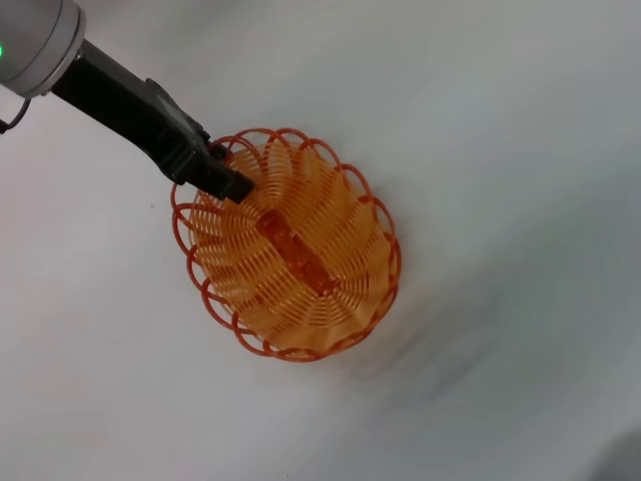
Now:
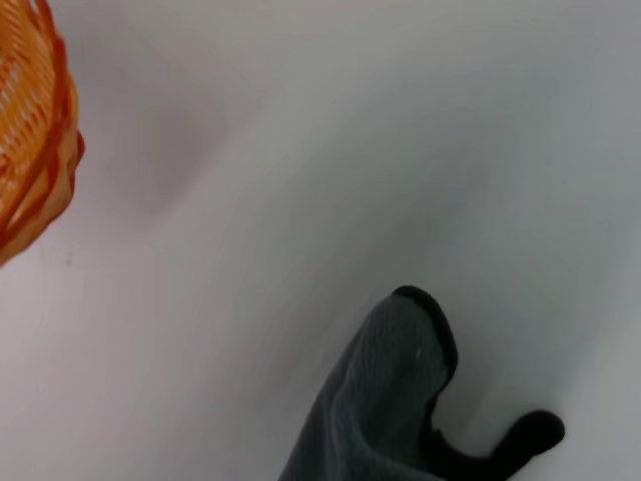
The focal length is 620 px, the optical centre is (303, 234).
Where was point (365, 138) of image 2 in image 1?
[627, 296]
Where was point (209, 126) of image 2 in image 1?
[479, 253]
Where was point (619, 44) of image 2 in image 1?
out of view
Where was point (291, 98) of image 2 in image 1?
[561, 243]
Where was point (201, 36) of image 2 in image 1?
[484, 171]
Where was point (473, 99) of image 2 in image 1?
out of view
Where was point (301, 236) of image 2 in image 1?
[551, 373]
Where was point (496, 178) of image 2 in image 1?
out of view
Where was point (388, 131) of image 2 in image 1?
out of view
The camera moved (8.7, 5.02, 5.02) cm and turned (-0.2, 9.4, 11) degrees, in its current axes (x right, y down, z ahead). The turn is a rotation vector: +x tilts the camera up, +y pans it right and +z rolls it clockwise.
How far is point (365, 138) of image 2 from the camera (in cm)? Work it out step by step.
In image 1: (627, 296)
Lens distortion: small
Without the rotation = (627, 296) rotated by (0.2, -9.4, -11) degrees = (512, 240)
Shift in x = 512 - 365 = 147 px
Pixels from centre = 512 - 303 = 209 px
Depth = (focal length · move right - pixels from centre · move ahead) / shift = (620 · 8.7 - 209 · 5.02) / 147 = (5394 - 1049.18) / 147 = 4344.82 / 147 = 29.6 cm
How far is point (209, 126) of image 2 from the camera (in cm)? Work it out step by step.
In image 1: (479, 253)
Lens distortion: small
Without the rotation = (479, 253) rotated by (0.2, -9.4, -11) degrees = (374, 227)
Shift in x = 374 - 209 = 165 px
Pixels from centre = 374 - 303 = 71 px
Depth = (focal length · move right - pixels from centre · move ahead) / shift = (620 · 8.7 - 71 · 5.02) / 165 = (5394 - 356.42) / 165 = 5037.58 / 165 = 30.5 cm
